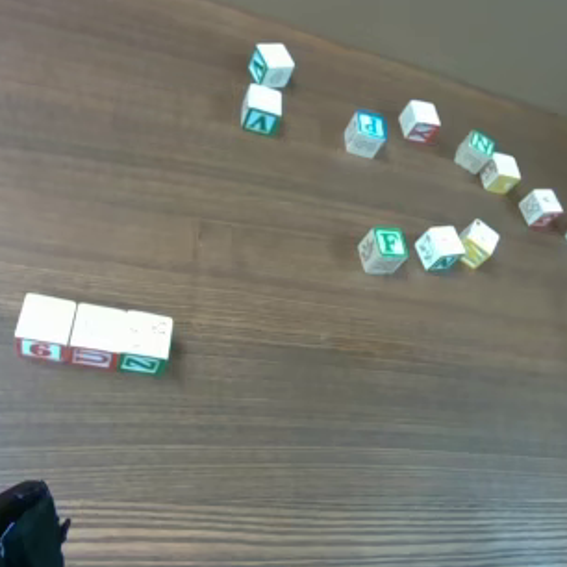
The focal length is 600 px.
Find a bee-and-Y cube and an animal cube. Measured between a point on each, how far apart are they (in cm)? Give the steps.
Bee-and-Y cube: pixel (541, 208), depth ≈ 64.8 cm
Animal cube: pixel (47, 314), depth ≈ 36.9 cm
Difference across the image ≈ 40.6 cm
Depth difference = 64.8 - 36.9 = 27.9 cm
Total distance = √(difference across the image² + depth difference²) = √(40.6² + 27.9²) = 49.3 cm
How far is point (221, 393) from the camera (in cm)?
42.4
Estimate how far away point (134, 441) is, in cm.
38.5
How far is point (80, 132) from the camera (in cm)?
47.4
